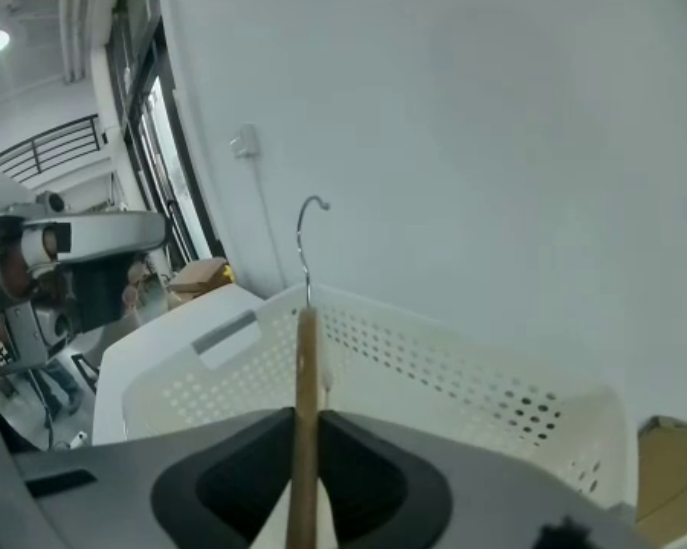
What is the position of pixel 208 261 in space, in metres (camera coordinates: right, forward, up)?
(-0.644, 0.991, 0.073)

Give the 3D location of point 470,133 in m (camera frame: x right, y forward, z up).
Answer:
(0.190, 0.300, 0.208)

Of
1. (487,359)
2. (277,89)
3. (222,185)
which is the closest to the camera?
(487,359)

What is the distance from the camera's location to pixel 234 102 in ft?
1.756

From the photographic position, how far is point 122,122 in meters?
1.922

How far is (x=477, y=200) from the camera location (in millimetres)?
337

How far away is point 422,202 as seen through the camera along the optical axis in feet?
1.286

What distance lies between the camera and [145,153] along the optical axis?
1.880m

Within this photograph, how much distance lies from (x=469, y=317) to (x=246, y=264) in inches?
31.49

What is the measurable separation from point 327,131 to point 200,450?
1.700ft

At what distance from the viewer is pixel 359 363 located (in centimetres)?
29.4

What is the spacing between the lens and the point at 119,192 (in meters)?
2.458

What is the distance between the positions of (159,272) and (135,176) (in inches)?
59.29

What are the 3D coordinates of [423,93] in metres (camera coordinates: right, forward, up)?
(0.130, 0.308, 0.279)

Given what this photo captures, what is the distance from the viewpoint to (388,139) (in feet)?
1.235

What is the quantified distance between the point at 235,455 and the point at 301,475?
0.045 m

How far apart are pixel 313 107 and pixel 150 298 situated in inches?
135.98

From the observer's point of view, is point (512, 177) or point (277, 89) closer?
point (512, 177)

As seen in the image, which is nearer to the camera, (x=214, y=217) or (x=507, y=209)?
(x=507, y=209)

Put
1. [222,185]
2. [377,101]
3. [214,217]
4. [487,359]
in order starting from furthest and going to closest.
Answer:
1. [214,217]
2. [222,185]
3. [377,101]
4. [487,359]

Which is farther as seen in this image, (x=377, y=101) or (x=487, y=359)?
(x=377, y=101)

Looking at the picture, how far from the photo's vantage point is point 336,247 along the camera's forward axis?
55.9 cm

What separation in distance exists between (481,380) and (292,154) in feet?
1.833
